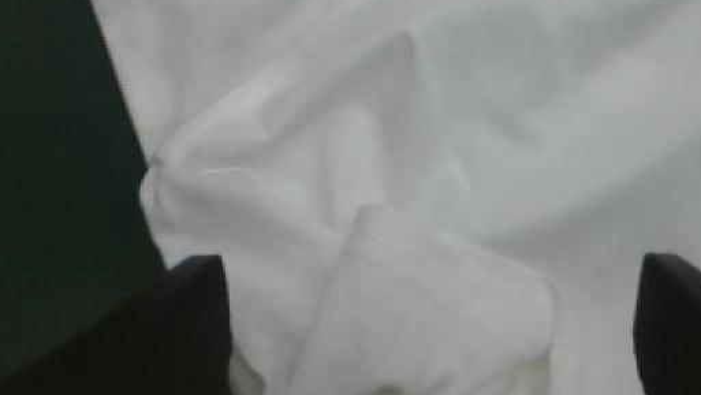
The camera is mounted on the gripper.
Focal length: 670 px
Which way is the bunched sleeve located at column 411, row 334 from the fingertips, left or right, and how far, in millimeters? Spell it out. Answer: seven millimetres left
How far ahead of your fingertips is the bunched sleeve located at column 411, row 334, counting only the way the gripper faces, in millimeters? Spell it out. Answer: eighty-one millimetres
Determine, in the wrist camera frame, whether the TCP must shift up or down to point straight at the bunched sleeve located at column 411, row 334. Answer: down
